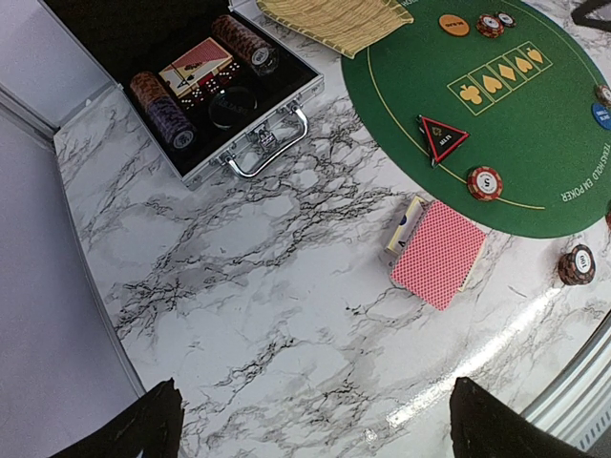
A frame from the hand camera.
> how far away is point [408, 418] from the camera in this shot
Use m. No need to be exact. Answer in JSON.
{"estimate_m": 0.29}
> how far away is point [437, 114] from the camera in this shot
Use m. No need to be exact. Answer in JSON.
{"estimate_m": 0.36}
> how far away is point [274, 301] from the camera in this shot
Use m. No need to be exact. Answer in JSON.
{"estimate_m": 0.33}
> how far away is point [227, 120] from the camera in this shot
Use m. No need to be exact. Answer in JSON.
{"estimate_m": 0.36}
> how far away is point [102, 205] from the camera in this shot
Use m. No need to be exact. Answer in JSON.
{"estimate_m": 0.37}
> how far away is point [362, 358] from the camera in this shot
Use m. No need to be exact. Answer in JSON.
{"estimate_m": 0.31}
